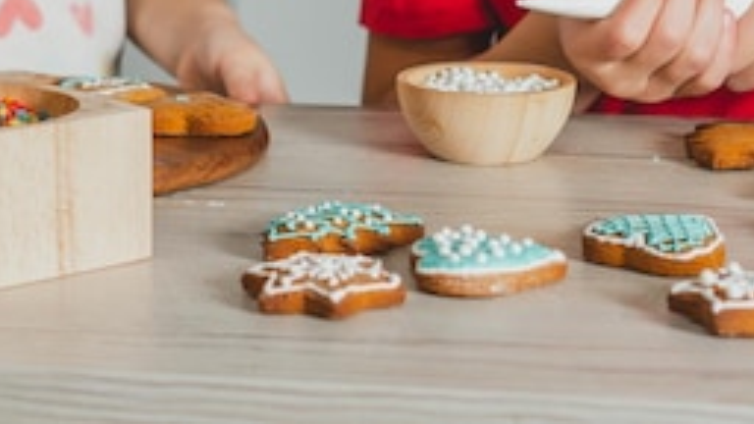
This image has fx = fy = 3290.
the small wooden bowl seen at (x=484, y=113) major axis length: 0.3 feet
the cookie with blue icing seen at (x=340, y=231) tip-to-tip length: 0.2 feet
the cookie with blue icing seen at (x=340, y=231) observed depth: 4.8 feet
